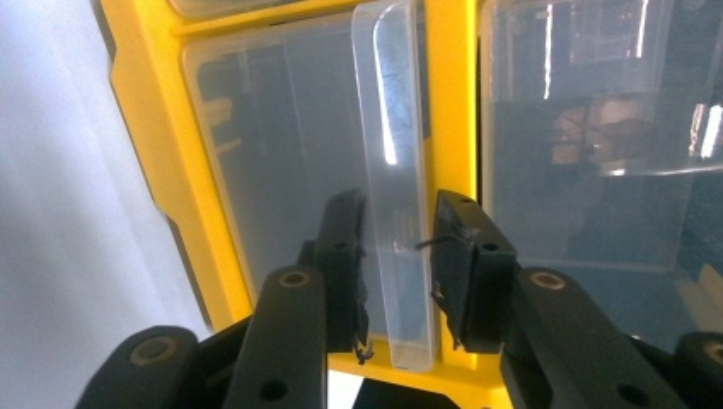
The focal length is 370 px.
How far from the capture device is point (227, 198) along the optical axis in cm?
14.0

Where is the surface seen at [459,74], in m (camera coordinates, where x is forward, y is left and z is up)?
(0.093, -0.025, 0.033)

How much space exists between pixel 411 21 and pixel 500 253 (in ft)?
0.20

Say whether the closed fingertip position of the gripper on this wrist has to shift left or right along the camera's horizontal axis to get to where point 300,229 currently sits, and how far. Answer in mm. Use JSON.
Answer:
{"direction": "left", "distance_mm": 28}

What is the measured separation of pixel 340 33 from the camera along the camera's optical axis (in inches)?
3.92

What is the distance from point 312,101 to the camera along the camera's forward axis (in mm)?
111

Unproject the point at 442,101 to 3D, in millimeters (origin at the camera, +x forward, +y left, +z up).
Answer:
(97, -21, 27)

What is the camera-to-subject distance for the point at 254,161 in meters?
0.13

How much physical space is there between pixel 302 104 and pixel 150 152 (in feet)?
0.20

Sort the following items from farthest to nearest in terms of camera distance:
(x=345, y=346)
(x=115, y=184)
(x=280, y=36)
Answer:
(x=115, y=184), (x=280, y=36), (x=345, y=346)

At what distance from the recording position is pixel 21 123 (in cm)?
10.5

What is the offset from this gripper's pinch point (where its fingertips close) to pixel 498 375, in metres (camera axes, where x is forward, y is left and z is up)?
(0.010, -0.037, -0.051)

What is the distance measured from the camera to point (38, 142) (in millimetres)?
109

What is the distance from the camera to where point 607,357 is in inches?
2.05

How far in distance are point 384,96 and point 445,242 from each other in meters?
0.04

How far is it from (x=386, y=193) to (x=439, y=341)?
0.206 feet

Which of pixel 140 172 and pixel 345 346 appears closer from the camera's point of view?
pixel 345 346

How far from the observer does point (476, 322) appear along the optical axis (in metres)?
0.08

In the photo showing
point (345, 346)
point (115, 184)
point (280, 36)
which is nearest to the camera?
point (345, 346)

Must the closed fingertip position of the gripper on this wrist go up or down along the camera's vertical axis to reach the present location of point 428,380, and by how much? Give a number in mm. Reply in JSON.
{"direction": "down", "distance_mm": 56}

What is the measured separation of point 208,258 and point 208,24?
0.275 ft

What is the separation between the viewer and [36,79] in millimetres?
108

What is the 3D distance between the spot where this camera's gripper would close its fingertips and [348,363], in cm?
5.4

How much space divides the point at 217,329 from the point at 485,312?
126 millimetres

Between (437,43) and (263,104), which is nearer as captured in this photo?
(437,43)

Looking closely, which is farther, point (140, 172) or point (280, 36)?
point (140, 172)

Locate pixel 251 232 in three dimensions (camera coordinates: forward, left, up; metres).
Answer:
(0.143, 0.042, -0.011)
